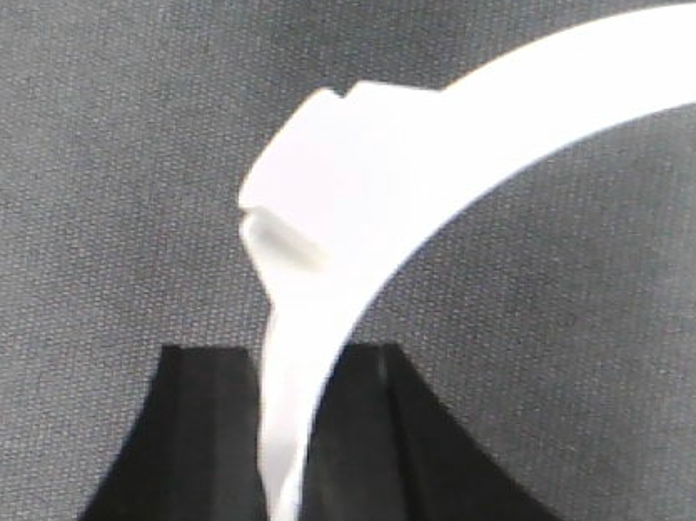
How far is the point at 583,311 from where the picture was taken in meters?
0.25

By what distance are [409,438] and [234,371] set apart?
0.03m

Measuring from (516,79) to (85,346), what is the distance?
19.3 cm

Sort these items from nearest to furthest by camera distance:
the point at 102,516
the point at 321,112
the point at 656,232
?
1. the point at 102,516
2. the point at 321,112
3. the point at 656,232

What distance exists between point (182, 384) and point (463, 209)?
0.496ft

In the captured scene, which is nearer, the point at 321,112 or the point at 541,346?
the point at 321,112

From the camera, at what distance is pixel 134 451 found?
3.68 inches

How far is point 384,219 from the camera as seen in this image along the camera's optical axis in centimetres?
9.6

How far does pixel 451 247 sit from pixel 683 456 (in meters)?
0.09

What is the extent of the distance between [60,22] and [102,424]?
127 mm

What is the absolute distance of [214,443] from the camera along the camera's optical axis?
0.10m

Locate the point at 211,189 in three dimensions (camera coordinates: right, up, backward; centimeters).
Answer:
(-4.2, 2.2, -25.1)

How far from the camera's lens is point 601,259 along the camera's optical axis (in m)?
0.24

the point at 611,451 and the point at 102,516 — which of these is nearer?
the point at 102,516

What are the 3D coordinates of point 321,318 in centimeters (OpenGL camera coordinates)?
(-0.3, -0.7, -9.8)

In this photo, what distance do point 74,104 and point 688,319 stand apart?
19.2 centimetres

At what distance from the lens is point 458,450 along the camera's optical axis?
0.09 metres

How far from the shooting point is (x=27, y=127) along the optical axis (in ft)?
0.83

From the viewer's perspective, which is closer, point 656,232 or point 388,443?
point 388,443

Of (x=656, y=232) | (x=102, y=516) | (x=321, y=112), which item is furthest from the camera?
(x=656, y=232)

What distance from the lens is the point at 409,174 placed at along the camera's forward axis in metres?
0.10

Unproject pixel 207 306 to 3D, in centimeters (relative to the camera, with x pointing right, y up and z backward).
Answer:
(-4.3, -1.4, -25.3)

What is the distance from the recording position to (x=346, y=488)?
0.307ft
